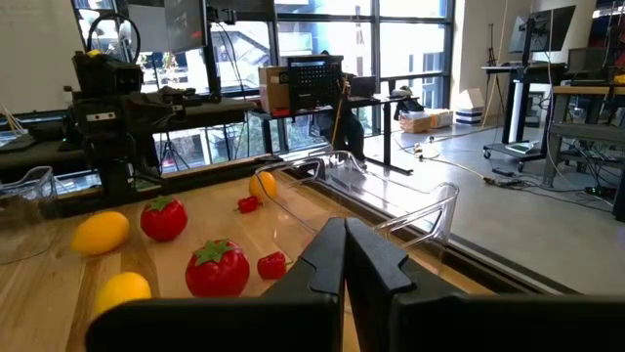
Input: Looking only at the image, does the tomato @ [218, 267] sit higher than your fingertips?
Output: No.
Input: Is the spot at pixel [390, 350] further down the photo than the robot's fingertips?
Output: Yes.
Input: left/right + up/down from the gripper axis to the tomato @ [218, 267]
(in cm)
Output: 11.7 centimetres left; 15.0 centimetres down.
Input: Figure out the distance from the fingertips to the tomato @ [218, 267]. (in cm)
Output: 26.3 centimetres.
